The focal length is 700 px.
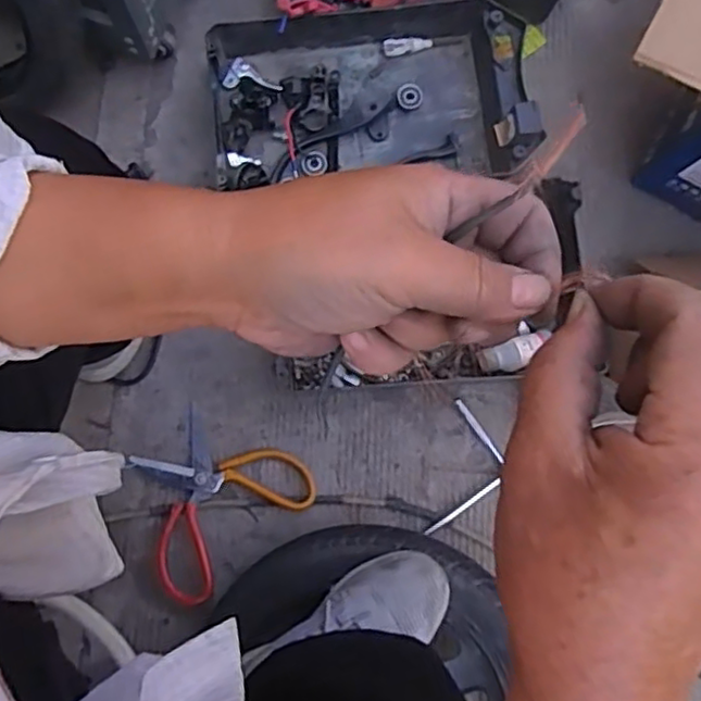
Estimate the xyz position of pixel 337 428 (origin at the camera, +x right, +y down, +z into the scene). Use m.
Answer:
(-0.017, 0.084, 0.791)

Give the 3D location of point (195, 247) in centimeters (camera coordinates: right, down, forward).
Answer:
(-5.5, -3.7, 23.9)

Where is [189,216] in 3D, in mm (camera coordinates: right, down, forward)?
(-58, -48, 241)

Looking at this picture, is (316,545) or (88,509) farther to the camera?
(316,545)

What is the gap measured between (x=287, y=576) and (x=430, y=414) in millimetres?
231

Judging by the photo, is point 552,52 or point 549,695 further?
point 552,52

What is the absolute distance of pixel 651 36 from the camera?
25.16 inches

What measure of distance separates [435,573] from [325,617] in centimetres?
10.7

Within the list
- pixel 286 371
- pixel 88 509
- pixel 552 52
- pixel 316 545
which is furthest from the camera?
pixel 552 52

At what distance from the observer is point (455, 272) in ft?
0.76

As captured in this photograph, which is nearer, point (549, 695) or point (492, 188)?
point (549, 695)

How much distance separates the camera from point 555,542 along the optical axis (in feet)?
0.67

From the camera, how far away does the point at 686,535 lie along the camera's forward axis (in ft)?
0.61

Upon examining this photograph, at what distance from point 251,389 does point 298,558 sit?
7.42 inches

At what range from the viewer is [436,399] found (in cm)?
79.5

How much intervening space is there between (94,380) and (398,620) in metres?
0.40

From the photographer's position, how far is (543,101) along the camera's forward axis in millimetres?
851

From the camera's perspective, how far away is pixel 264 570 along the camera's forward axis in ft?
2.35

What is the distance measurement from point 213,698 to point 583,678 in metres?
0.25

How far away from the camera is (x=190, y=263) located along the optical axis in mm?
240

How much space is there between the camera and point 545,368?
0.741ft

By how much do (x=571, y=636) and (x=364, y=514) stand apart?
59.0 cm

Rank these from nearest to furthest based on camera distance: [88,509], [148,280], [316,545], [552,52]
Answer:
[148,280] → [88,509] → [316,545] → [552,52]
